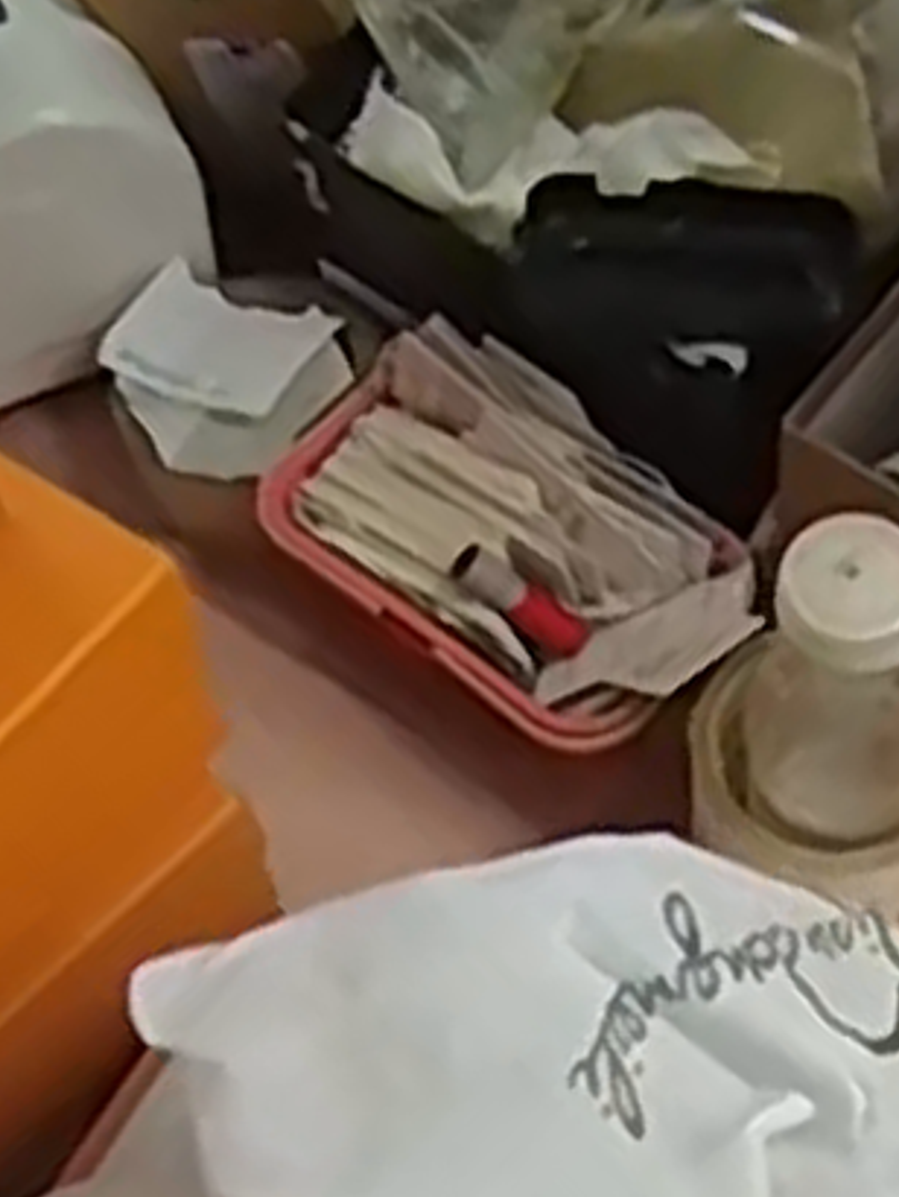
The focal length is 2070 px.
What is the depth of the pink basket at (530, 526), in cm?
70.6
